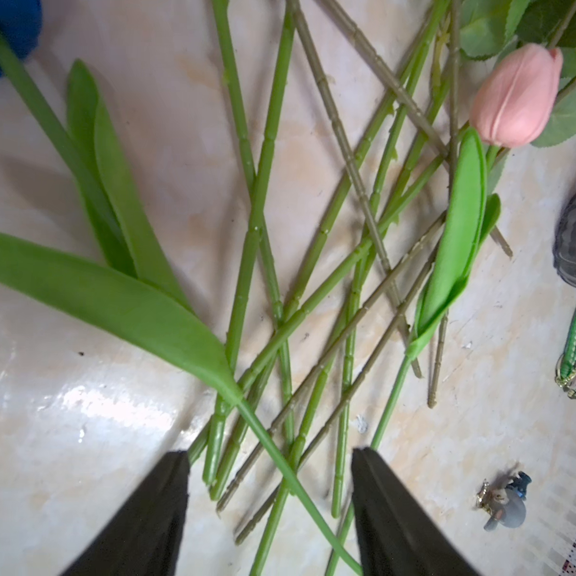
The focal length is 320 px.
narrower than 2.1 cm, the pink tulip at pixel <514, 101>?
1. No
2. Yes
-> 1.
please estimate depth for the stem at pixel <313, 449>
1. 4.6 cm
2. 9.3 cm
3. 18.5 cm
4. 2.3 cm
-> 3.
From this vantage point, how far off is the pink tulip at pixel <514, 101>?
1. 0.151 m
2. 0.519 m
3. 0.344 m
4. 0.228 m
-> 1.
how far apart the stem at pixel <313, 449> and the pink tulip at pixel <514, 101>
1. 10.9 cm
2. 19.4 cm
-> 2.
